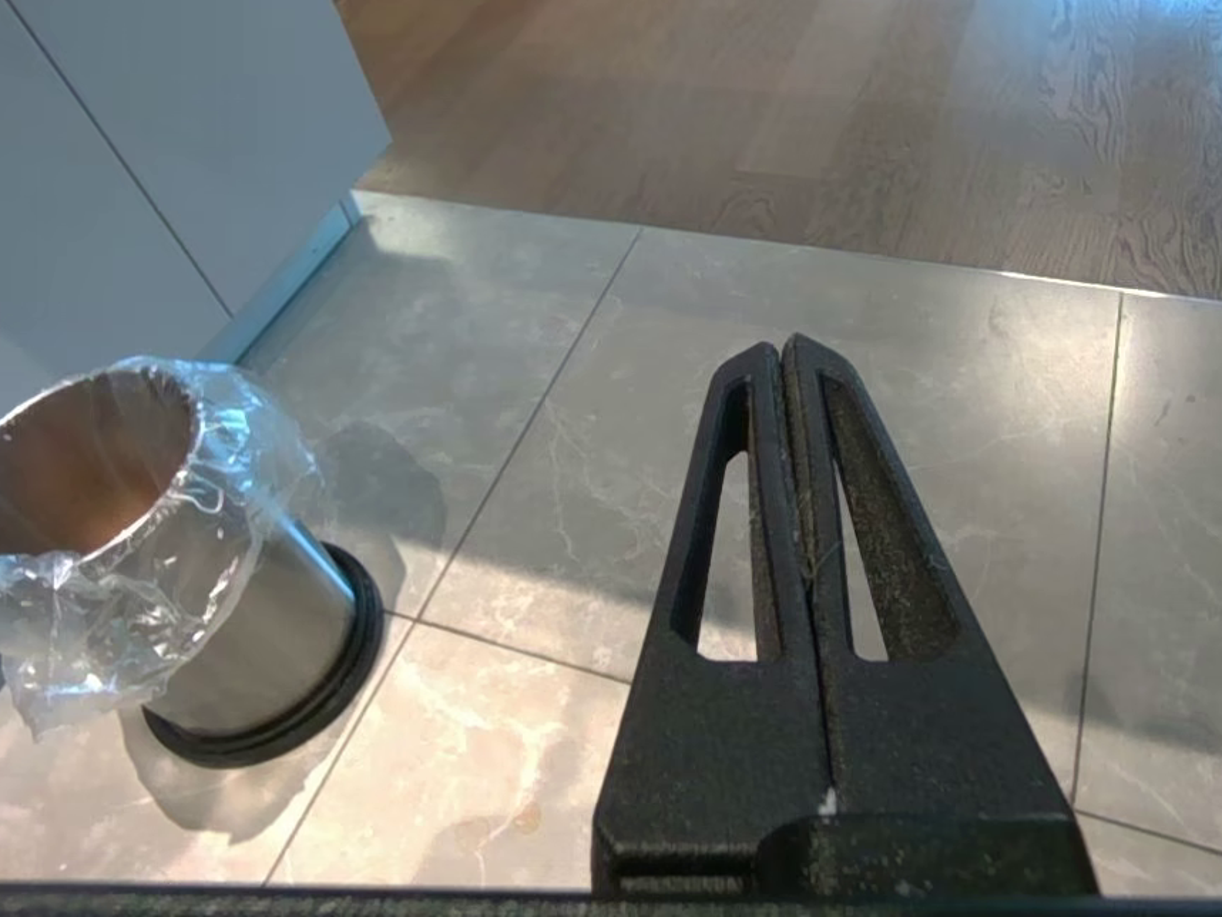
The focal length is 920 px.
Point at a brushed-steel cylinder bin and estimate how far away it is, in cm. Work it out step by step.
Pixel: (232, 622)
Edges: (33, 399), (274, 755)
Size in pixels = √((274 - 33)² + (755 - 399)²) = 430 px
Real size ≈ 34.8 cm
Distance = focal length × real size / size in pixels = 920 × 34.8 / 430 = 74.5 cm
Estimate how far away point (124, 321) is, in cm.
88.0
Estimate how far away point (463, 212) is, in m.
1.229
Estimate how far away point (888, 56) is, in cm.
136.3
